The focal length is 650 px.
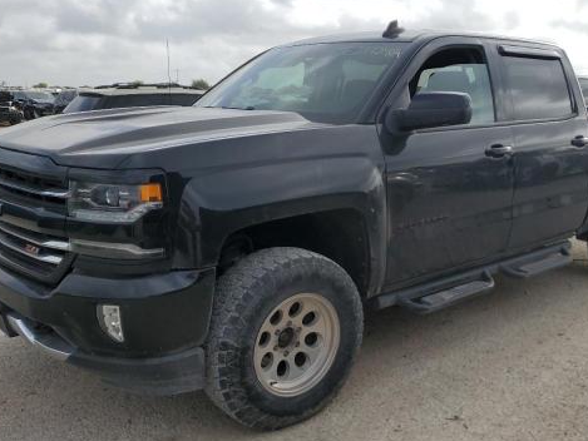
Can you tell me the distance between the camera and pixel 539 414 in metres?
3.23

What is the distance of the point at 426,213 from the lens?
140 inches

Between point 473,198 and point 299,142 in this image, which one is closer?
point 299,142

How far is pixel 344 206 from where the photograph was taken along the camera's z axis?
10.3 ft

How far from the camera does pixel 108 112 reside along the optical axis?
384cm

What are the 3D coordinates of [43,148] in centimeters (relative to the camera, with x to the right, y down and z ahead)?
(-109, -31, 290)

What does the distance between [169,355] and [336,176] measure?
1116mm

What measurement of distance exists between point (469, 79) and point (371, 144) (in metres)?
1.14

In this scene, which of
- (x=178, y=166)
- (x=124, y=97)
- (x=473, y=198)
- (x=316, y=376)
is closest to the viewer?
(x=178, y=166)

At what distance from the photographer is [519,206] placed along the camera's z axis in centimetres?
415

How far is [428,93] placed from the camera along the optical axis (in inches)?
129

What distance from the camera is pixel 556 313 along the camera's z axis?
4696 mm

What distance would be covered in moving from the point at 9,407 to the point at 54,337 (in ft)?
2.35

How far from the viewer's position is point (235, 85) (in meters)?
4.39

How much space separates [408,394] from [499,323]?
1.32 metres

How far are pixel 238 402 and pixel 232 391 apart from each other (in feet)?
0.24

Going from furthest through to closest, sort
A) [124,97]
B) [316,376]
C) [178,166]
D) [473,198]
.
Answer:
[124,97], [473,198], [316,376], [178,166]

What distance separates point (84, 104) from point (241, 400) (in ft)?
31.6

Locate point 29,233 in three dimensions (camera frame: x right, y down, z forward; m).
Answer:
(-1.20, 0.06, 3.02)

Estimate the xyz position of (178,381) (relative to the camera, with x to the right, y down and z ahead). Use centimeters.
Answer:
(-48, 68, 277)

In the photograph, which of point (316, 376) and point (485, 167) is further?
point (485, 167)

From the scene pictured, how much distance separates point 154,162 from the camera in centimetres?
263
